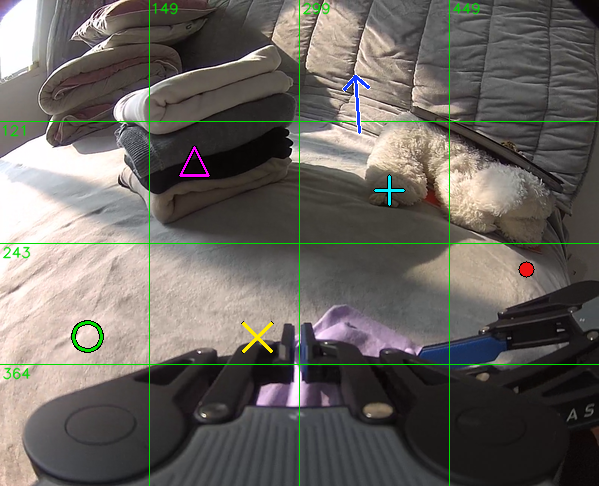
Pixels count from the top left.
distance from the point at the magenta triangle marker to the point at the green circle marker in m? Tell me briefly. About 0.19 m apart.
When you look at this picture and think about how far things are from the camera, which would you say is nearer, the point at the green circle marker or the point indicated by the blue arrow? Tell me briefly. Should be the point at the green circle marker.
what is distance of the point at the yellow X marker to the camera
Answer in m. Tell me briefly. I'd estimate 0.18 m.
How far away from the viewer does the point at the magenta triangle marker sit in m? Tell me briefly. About 0.26 m from the camera.
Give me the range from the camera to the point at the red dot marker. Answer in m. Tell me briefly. About 0.25 m from the camera.
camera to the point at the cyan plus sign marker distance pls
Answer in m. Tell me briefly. I'd say 0.33 m.
